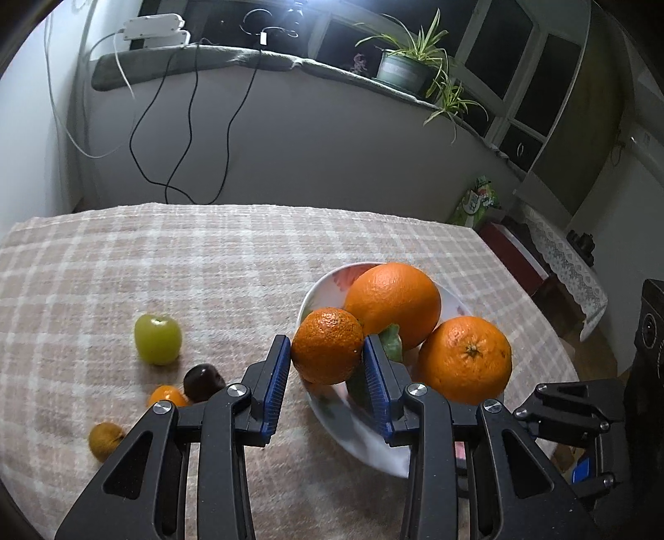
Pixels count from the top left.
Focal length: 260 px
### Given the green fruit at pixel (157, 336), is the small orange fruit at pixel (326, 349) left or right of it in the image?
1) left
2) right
2)

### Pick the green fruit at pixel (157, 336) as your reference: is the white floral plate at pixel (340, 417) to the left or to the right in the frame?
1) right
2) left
1)

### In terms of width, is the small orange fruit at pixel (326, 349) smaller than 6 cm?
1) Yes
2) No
1)

